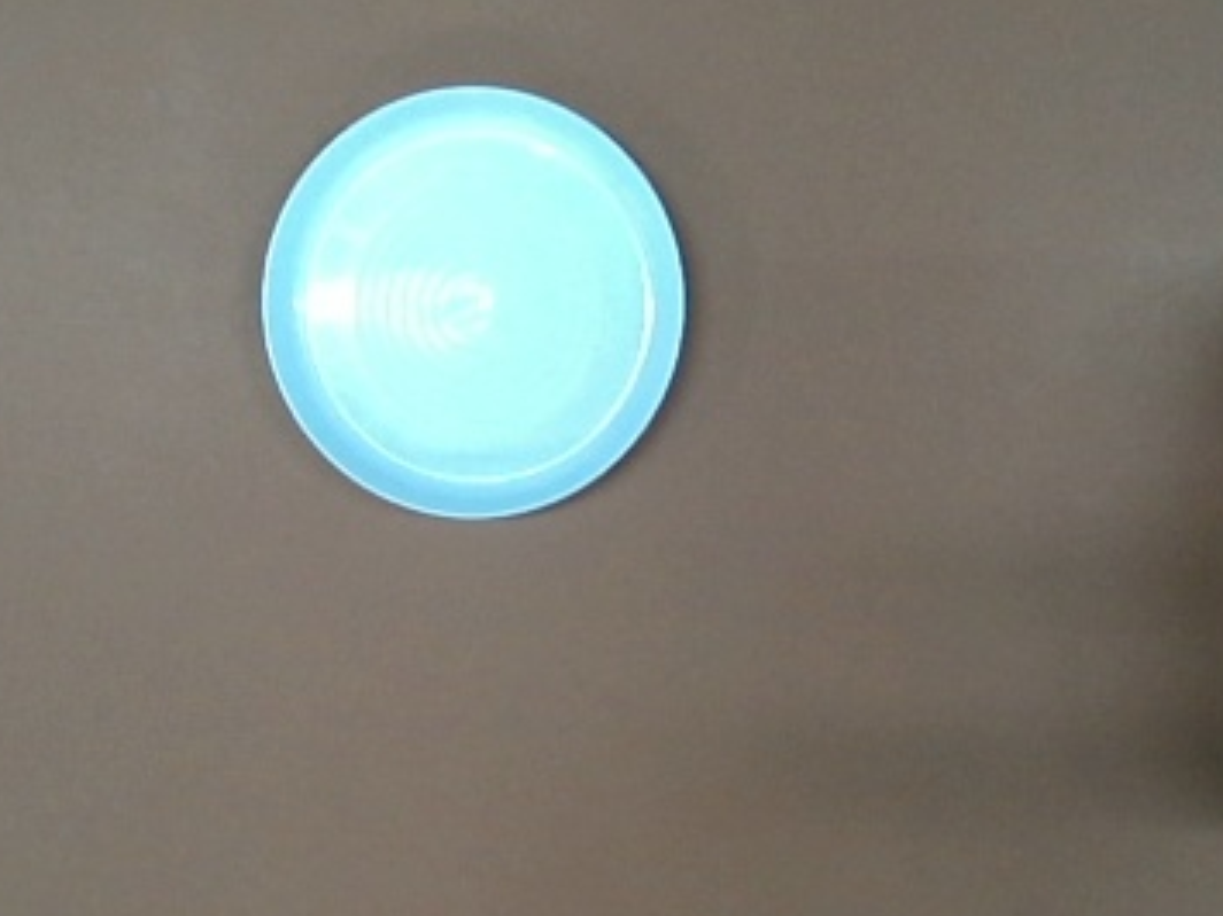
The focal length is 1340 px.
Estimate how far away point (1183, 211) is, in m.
0.578
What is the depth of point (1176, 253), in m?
0.580
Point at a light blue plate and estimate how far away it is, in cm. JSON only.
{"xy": [473, 277], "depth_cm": 58.9}
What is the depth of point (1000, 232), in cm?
58.3
